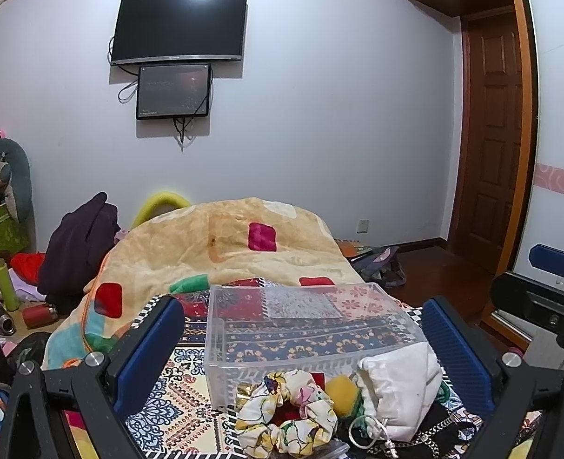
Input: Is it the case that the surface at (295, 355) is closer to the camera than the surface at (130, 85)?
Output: Yes
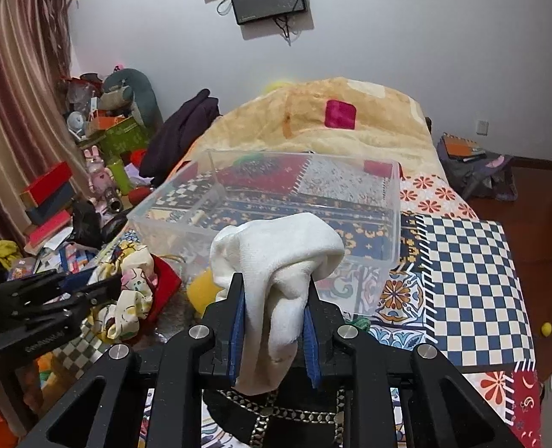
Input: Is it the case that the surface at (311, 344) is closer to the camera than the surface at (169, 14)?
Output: Yes
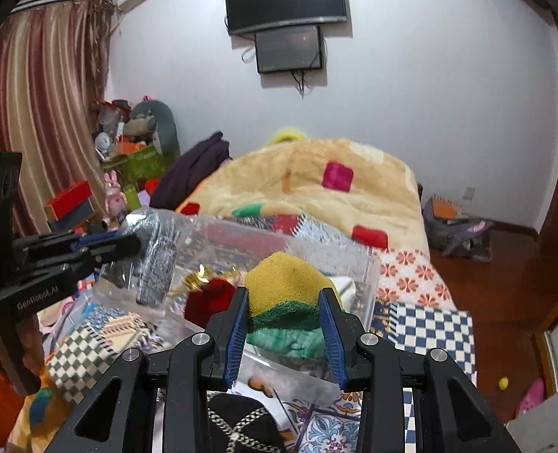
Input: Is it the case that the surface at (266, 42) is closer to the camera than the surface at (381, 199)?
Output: No
